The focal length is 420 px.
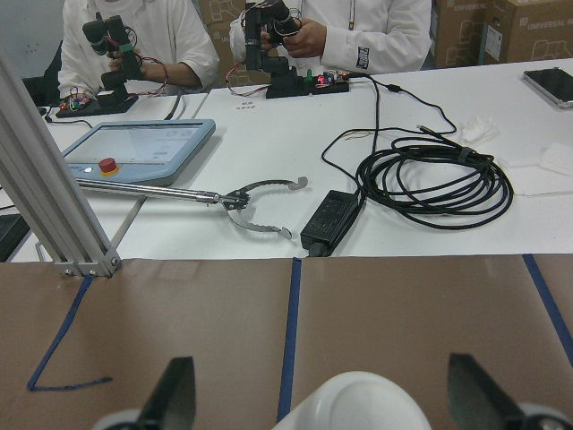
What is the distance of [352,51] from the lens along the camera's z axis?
3.695ft

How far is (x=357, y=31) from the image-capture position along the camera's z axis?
112.8 centimetres

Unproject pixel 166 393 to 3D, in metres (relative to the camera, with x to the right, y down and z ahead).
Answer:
(-0.035, 0.051, 0.120)

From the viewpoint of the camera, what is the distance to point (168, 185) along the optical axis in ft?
2.454

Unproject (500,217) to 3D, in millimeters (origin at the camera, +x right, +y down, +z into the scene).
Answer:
(296, 3, 579)

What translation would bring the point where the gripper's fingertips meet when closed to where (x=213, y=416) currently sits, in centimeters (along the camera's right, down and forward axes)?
(-7.3, 10.8, 18.3)

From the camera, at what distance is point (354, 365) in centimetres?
36.0

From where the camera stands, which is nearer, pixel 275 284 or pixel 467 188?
pixel 275 284

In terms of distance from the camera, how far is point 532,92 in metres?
0.835

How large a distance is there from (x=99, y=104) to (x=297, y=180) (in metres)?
0.650

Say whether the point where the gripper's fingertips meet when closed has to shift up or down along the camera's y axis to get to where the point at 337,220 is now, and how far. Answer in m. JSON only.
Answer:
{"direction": "up", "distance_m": 0.050}

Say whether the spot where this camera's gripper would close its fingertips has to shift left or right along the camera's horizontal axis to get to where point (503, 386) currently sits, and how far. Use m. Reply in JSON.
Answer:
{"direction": "right", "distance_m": 0.159}

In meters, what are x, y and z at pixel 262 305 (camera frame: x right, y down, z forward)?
(-0.026, 0.091, 0.423)

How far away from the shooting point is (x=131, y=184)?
0.702 meters

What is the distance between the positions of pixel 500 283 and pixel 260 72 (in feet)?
2.551

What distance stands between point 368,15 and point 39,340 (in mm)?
1104

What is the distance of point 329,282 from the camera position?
0.433 meters

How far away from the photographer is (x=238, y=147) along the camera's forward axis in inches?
32.76

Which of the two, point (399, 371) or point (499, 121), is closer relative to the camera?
point (399, 371)

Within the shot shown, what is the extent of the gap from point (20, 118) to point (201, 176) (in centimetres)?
41.5

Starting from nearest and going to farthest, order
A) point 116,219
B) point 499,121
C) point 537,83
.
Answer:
point 116,219, point 499,121, point 537,83

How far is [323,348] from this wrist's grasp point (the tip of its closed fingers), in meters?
0.226

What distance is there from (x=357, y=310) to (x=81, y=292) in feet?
1.000

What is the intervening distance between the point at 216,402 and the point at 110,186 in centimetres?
47.0

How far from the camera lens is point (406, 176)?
2.223 feet

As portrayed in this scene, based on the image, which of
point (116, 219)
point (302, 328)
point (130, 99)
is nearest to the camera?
point (302, 328)

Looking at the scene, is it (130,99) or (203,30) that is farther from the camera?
(203,30)
